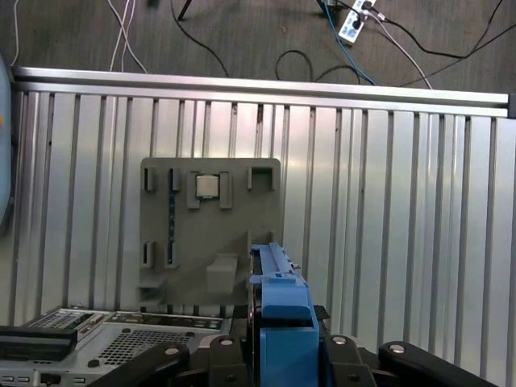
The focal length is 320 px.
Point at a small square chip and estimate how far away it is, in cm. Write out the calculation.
Position in the image: (209, 185)
Edge pixels: (207, 174), (207, 198)
Apparent span = 198 - 174 = 24 px
Real span: about 3.5 cm
Distance = focal length * real span / apparent span = 320 * 3.5 / 24 = 46.7 cm
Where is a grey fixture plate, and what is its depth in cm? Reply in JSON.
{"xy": [210, 226], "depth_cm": 47.3}
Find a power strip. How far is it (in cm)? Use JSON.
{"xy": [352, 20], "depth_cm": 132.2}
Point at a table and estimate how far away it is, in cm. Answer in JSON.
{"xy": [386, 202], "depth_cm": 48.5}
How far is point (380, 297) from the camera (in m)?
0.481
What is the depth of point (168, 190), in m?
0.451
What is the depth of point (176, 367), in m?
0.102
